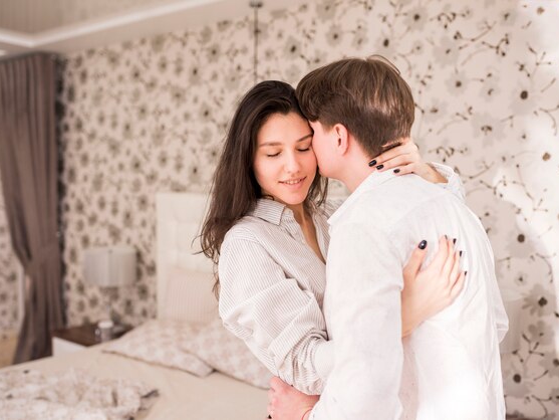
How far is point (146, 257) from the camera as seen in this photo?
13.5 feet

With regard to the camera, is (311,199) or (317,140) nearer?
(317,140)

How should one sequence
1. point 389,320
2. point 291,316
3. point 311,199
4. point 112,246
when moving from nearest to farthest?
point 389,320
point 291,316
point 311,199
point 112,246

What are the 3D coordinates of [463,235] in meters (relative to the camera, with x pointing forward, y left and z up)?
(1.06, -0.35, -0.05)

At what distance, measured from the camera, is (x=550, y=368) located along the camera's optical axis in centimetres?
246

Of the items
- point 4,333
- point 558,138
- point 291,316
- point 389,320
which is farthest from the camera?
point 4,333

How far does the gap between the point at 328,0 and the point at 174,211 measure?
5.54 ft

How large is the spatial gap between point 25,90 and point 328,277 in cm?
432

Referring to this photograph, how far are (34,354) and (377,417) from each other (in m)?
4.23

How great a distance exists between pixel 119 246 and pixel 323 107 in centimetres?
331

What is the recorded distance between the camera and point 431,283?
102cm

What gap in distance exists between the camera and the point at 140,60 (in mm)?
4059

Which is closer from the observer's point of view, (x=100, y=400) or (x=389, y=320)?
(x=389, y=320)

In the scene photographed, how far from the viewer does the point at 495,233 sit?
102 inches

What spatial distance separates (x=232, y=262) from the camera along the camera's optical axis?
4.43 feet

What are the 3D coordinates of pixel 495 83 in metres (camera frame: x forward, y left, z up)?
(2.55, -1.00, 0.58)

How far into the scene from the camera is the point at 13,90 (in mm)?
4704

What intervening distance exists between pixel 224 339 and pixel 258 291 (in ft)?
5.54

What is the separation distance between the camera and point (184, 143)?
12.6 feet

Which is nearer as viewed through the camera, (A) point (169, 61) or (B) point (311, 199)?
(B) point (311, 199)

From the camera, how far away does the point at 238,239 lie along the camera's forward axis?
53.8 inches

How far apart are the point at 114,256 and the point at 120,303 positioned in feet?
1.95

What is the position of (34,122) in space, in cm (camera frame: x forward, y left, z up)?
(455, 197, 71)
